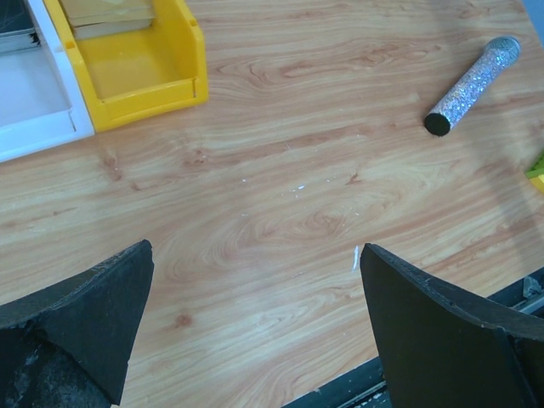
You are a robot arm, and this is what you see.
<question>Is the 9 cm finger gap too small to fit the glittery silver tube? Reply YES or NO.</question>
<answer>NO</answer>
<question>Which way along the image's horizontal axis does the glittery silver tube need to go to meet the white bin at pixel (12, 140)? Reply with left or right.</question>
<answer>left</answer>
<question>in the picture, is the white bin at pixel (12, 140) down or up relative to the glittery silver tube?</question>
<answer>down</answer>
